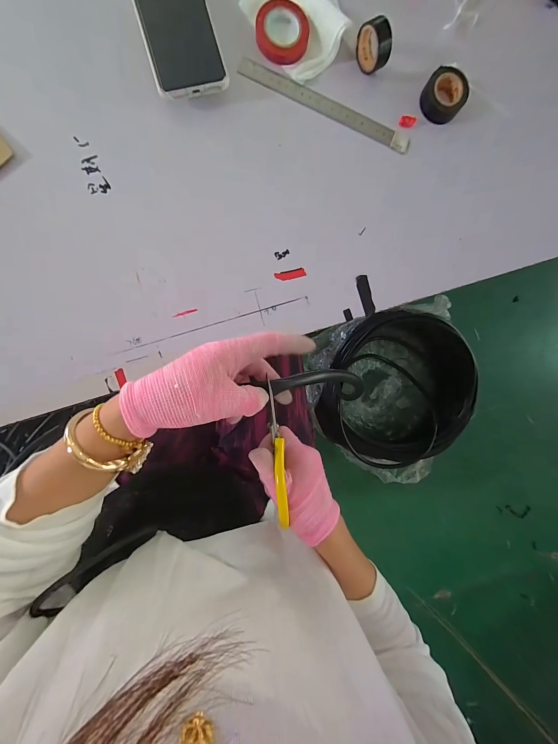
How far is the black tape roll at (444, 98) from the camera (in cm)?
33.8
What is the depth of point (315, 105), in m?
0.34
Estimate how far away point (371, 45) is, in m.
0.30
